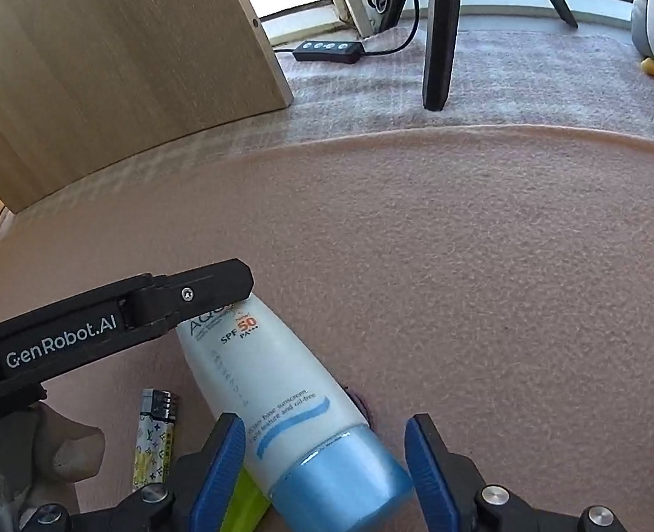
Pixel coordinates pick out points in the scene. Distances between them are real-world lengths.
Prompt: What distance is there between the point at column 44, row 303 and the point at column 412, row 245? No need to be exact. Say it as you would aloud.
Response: thirty-four centimetres

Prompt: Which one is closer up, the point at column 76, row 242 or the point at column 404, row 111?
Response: the point at column 404, row 111

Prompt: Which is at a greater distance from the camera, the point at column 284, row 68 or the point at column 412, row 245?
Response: the point at column 284, row 68

